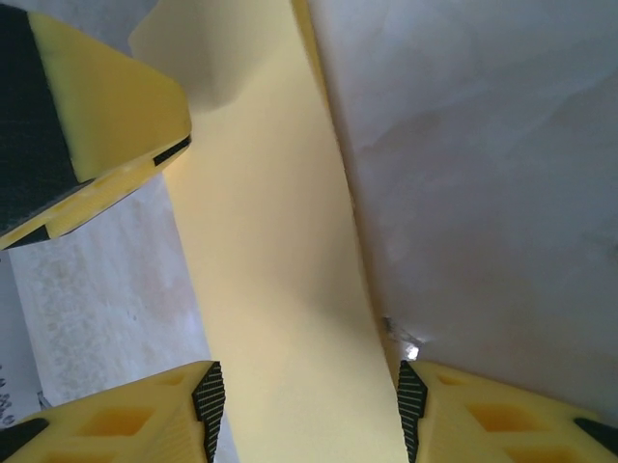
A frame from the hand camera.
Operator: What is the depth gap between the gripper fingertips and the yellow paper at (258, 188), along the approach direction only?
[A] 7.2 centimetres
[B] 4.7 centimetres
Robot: [B]
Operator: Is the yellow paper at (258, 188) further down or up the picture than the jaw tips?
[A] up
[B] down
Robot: [A]
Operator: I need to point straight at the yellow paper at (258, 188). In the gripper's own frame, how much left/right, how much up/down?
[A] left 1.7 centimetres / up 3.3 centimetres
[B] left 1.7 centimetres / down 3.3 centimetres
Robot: [A]
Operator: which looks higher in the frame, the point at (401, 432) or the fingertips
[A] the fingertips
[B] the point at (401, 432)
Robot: [A]
